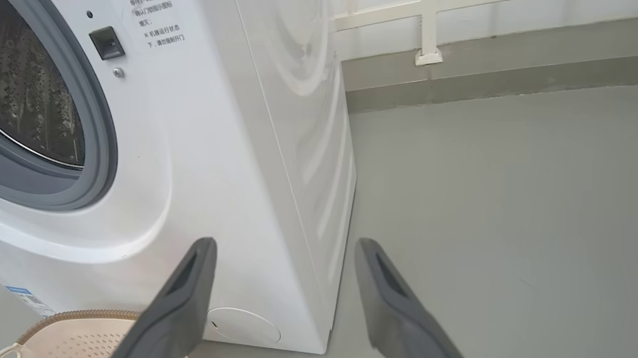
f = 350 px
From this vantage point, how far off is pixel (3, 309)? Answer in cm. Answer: I'd say 67.0 cm.
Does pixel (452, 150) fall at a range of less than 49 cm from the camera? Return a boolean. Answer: False
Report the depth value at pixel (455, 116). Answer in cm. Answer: 89.8 cm or so.
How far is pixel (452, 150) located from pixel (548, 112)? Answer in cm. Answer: About 23.9 cm.
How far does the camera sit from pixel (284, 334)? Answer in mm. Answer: 452 mm or so.
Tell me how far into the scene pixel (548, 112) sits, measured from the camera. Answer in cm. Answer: Pixel (548, 112) sits about 83.6 cm away.
